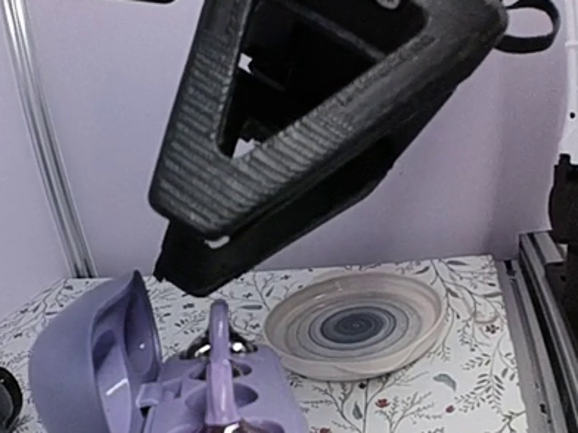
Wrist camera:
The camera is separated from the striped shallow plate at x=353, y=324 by 506 mm.
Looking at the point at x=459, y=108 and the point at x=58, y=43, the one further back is the point at x=58, y=43.
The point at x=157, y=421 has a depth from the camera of 75 mm.
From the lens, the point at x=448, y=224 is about 679 mm away.
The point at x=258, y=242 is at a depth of 146 mm.
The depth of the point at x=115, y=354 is 80 mm.
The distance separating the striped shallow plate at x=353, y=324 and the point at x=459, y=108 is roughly 320 mm.
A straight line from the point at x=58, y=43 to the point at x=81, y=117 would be 134 mm long.
